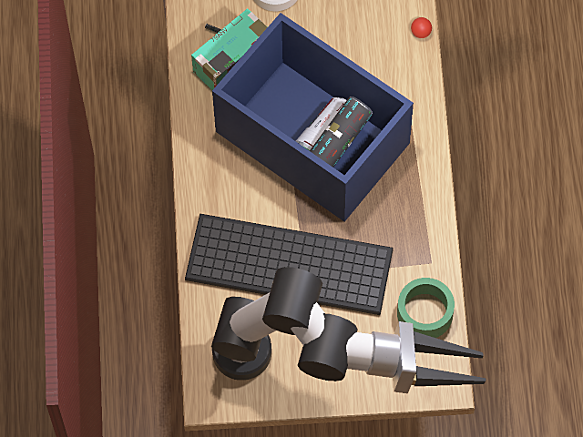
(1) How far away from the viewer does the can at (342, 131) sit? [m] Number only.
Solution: 4.31
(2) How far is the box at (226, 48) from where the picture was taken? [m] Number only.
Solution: 4.44
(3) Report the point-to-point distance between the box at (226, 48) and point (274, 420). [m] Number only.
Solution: 0.71
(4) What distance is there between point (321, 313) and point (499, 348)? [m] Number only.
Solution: 1.30
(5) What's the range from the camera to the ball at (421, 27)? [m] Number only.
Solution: 4.49
